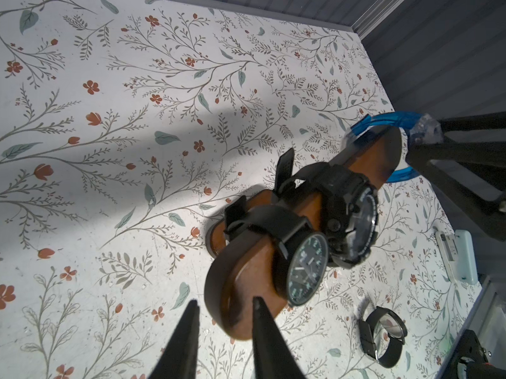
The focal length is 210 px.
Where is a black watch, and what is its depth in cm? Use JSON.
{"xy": [383, 316], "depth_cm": 32.9}
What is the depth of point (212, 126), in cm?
30.9
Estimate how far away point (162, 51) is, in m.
0.305
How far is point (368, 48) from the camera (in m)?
0.659
